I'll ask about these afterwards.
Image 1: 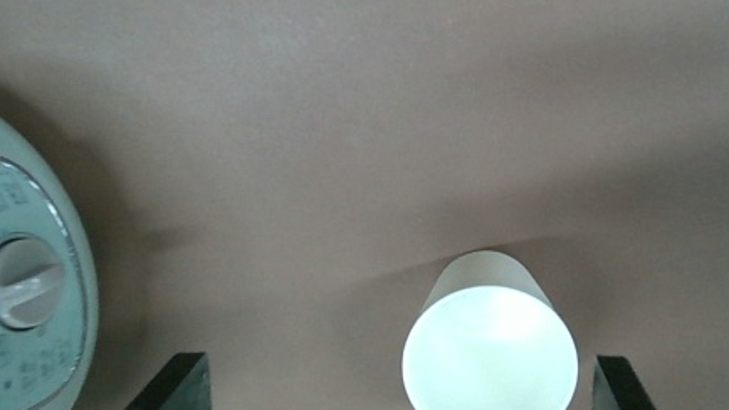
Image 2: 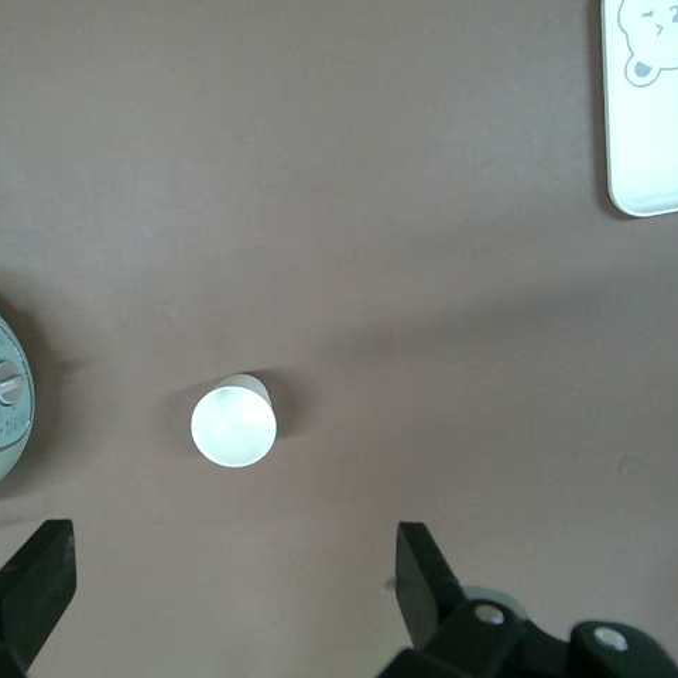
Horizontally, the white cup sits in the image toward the left.
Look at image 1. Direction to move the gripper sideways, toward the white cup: right.
